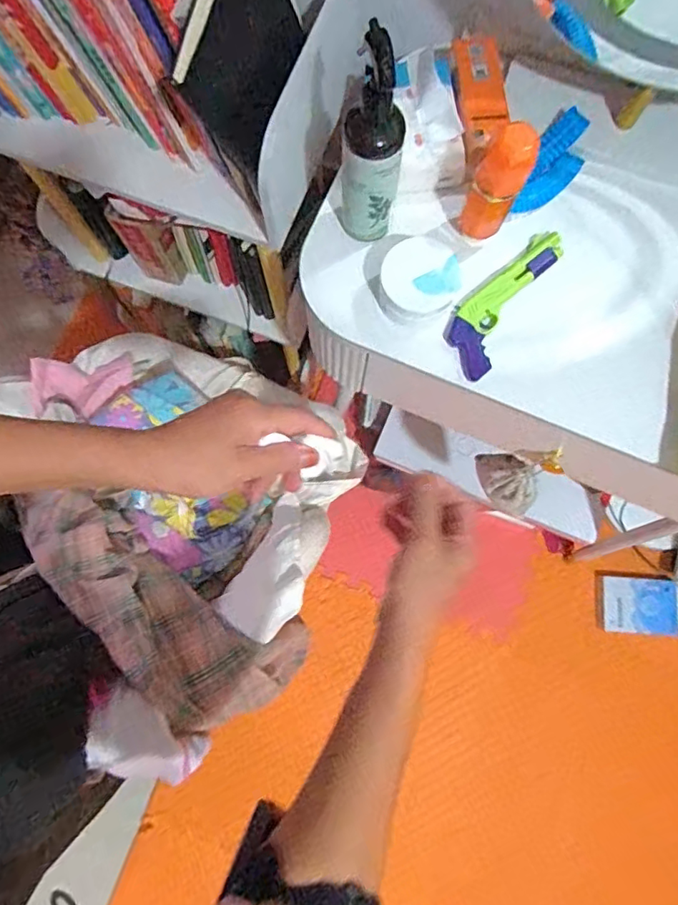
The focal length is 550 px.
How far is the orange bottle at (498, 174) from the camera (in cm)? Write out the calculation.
Edges: (528, 123), (467, 238)
Physical size ~ 12.4 cm
Size in the image = sqrt((528 - 467)**2 + (238 - 123)**2) = 130 px
Depth = focal length * physical size / size in the image = 550 * 12.4 / 130 = 52.5 cm
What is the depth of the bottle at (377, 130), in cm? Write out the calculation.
Edges: (386, 30), (359, 242)
Physical size ~ 19.2 cm
Size in the image = sqrt((386 - 359)**2 + (242 - 30)**2) = 214 px
Depth = focal length * physical size / size in the image = 550 * 19.2 / 214 = 49.3 cm
